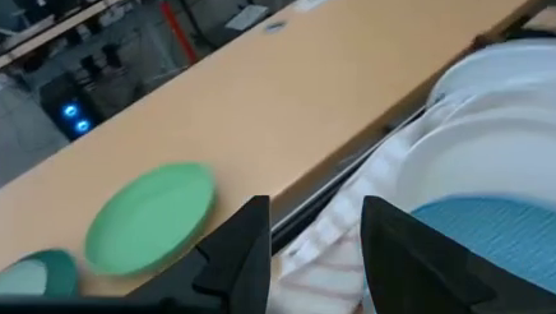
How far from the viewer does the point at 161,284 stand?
0.062m

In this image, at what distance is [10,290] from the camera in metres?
0.652

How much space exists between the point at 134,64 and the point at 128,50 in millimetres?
125

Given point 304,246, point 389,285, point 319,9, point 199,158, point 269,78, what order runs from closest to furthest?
1. point 389,285
2. point 304,246
3. point 199,158
4. point 269,78
5. point 319,9

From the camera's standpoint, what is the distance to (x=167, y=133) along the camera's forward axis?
0.966m

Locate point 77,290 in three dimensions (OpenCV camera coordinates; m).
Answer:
(-0.320, 0.212, 0.650)

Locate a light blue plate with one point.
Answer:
(542, 248)

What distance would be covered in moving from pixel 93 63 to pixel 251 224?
11.877 ft

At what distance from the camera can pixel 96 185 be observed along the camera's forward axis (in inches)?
35.44

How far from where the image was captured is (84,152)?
104.4 centimetres

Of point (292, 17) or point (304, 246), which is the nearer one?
point (304, 246)

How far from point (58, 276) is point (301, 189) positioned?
0.421 metres

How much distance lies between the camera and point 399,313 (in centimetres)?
7.9

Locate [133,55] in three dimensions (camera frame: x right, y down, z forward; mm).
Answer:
(-1198, -837, 3330)

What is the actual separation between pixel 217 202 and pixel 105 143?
1.614 feet

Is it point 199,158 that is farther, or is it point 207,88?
point 207,88

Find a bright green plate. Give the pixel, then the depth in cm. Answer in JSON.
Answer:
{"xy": [151, 217], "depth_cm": 73.0}

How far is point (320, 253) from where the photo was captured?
46.0 centimetres

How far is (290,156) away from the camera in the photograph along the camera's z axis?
744 mm
